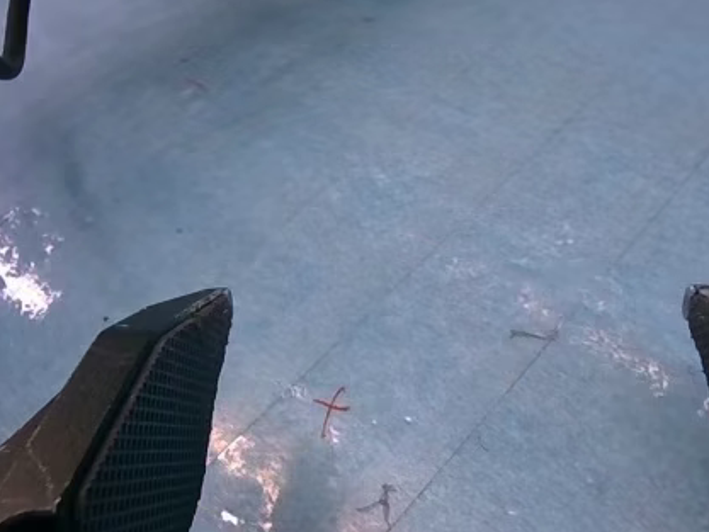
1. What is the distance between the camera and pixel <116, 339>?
Pixel <116, 339> sits about 8.2cm away.
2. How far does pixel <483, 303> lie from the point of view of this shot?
Around 14.9cm.
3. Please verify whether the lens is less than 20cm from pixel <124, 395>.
Yes
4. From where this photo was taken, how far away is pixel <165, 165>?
It's about 19.9cm away.
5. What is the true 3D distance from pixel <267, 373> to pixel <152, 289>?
It's about 4.1cm.
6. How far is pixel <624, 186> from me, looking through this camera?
Looks like 16.4cm.
